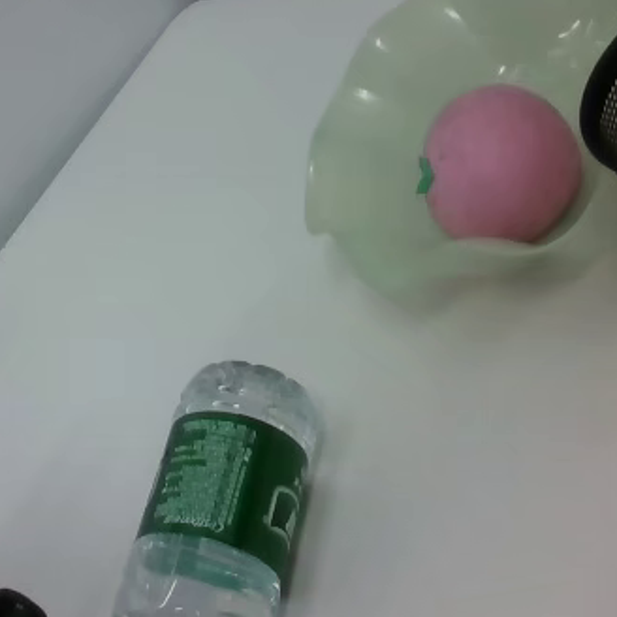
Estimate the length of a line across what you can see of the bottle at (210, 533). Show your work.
Physical size ≈ 5.9 cm
Endpoints: (143, 518), (293, 553)
Apparent size = √((293 - 143)² + (553 - 518)²) = 154 px
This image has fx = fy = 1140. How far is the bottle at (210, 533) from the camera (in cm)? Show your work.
Distance from the camera = focal length × physical size / apparent size = 1140 × 5.9 / 154 = 43.7 cm
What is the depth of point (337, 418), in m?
0.491
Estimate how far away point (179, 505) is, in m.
0.427
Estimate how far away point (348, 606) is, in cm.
42.2
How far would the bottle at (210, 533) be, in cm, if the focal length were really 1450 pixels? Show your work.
Distance from the camera = focal length × physical size / apparent size = 1450 × 5.9 / 154 = 55.6 cm
